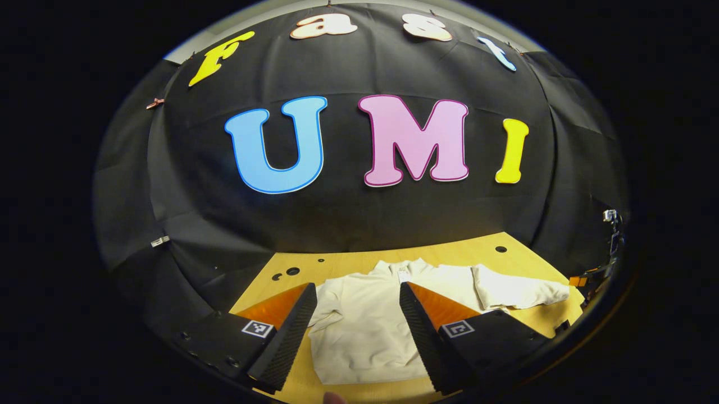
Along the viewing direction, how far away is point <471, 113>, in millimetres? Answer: Around 412 mm.
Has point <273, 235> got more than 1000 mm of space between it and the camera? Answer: No.
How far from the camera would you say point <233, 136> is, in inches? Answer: The depth is 17.0 in.
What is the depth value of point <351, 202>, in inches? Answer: Somewhere near 22.6 in.
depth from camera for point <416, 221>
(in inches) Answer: 24.2 in from the camera.
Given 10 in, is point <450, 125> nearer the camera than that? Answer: No.
